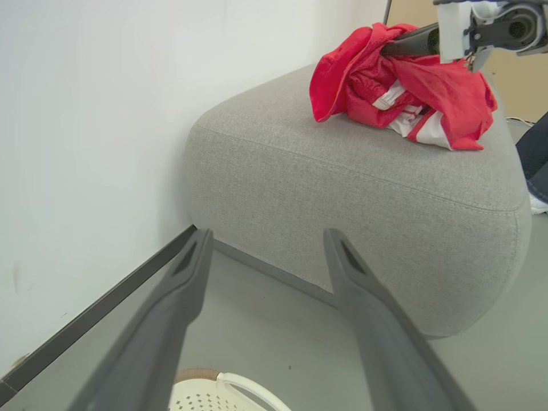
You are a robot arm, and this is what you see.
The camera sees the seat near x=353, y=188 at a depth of 0.363m.
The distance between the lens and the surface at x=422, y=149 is 0.360m.
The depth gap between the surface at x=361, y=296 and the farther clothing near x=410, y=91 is 0.261m.
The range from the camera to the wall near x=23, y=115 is 0.315m.
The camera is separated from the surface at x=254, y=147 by 0.421m.
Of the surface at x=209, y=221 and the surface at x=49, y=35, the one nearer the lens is the surface at x=49, y=35.
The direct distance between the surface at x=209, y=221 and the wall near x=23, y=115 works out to 0.311m.
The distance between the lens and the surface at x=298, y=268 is 0.461m.
